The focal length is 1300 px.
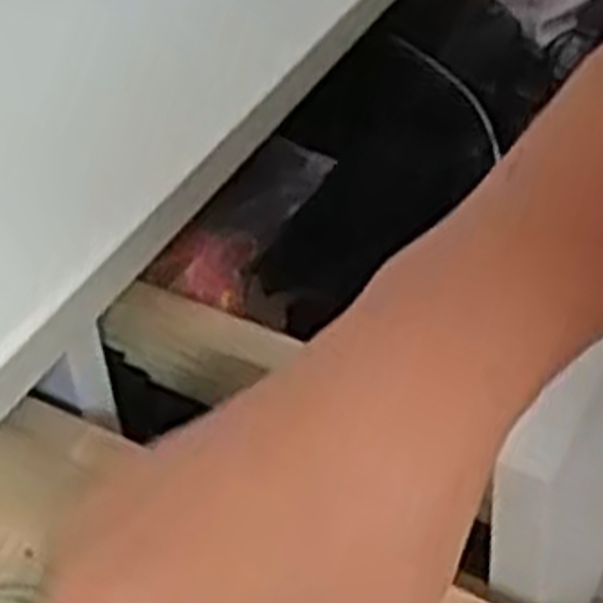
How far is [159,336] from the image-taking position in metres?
0.417

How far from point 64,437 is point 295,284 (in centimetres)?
14.3

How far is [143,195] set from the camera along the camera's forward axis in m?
0.650

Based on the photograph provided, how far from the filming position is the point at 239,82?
23.66 inches

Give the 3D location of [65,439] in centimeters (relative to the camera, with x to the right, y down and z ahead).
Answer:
(-6.8, 4.0, 37.5)

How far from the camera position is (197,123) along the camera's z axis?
0.622 meters

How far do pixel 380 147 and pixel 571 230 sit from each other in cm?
21.3

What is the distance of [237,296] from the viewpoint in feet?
1.527

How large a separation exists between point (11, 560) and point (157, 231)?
11.6 cm

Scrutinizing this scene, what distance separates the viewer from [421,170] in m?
0.458

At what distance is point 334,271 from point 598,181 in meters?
0.221

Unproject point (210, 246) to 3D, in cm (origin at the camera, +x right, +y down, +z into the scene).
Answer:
(-3.3, -2.0, 46.3)

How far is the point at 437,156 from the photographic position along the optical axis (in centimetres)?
45.2

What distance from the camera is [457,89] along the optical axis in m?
0.445

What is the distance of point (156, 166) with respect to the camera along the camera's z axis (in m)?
0.640

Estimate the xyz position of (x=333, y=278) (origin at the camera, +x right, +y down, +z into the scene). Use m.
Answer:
(0.012, -0.009, 0.480)
